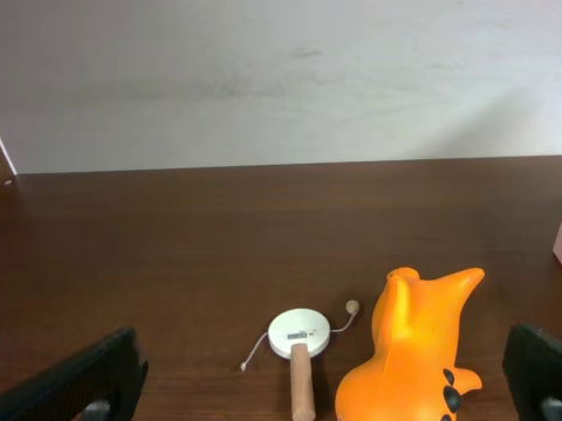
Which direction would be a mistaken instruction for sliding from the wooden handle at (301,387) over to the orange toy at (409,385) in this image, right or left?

left

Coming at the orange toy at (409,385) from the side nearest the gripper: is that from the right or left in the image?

left

